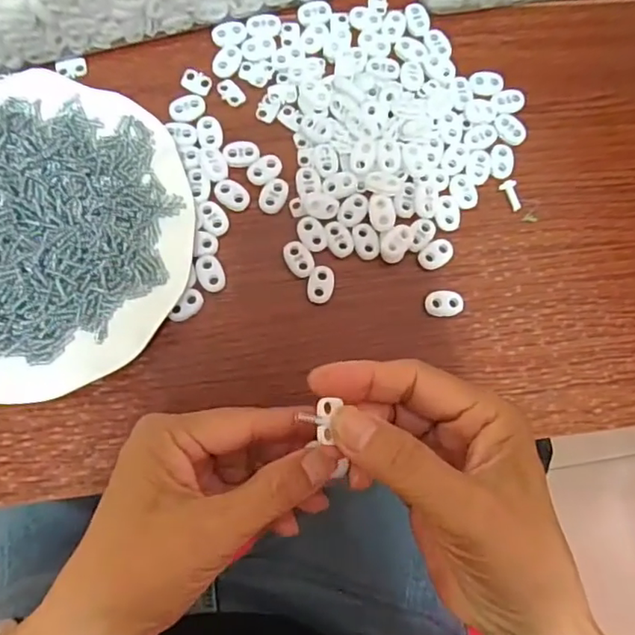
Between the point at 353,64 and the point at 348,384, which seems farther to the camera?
the point at 353,64

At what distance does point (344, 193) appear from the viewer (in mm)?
348

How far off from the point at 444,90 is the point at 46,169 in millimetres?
248

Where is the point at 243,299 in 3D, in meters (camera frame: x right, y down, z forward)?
(-0.044, -0.010, 0.338)

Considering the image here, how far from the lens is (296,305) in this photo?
1.112 feet

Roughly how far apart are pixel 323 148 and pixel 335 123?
0.017 meters

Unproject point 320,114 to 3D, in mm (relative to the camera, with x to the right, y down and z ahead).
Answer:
(2, -128, 358)

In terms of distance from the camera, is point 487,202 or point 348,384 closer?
point 348,384

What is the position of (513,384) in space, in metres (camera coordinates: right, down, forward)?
(0.118, 0.040, 0.342)

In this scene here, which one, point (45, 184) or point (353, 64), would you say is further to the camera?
point (353, 64)

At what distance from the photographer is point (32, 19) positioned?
32.0 cm

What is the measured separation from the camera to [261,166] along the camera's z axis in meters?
0.350

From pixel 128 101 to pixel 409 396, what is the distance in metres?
0.238

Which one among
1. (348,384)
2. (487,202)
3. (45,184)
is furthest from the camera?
(487,202)

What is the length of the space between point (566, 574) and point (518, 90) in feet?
0.967

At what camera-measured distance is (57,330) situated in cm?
31.1

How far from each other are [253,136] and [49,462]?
0.226 m

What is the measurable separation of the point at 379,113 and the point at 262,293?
5.32 inches

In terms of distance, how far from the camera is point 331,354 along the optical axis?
34.1cm

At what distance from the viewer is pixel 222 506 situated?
0.737 ft

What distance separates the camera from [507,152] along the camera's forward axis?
0.361 meters

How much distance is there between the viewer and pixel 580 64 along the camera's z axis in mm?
387

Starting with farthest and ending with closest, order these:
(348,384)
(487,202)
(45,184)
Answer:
(487,202) > (45,184) > (348,384)
